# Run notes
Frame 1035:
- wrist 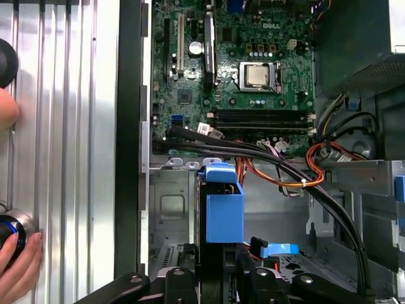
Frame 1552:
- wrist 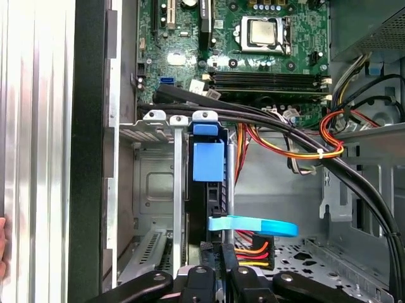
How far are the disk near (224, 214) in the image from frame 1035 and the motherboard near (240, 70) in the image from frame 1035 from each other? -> 29.5 centimeters.
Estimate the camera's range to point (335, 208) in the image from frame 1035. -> 27.3 centimeters.
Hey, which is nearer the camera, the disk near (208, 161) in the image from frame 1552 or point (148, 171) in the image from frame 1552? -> The disk near (208, 161) in the image from frame 1552.
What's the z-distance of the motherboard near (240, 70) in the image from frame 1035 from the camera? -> 37.2 centimeters.
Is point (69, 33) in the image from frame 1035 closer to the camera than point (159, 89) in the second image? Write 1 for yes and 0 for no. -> 0
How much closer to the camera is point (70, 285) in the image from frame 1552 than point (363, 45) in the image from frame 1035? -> 13.5 centimeters.
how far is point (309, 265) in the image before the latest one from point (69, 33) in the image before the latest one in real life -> 48.6 centimeters.
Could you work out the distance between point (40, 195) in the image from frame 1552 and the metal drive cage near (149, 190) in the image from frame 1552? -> 13.7 centimeters.
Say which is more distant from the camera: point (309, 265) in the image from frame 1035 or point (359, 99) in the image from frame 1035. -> Point (359, 99) in the image from frame 1035.
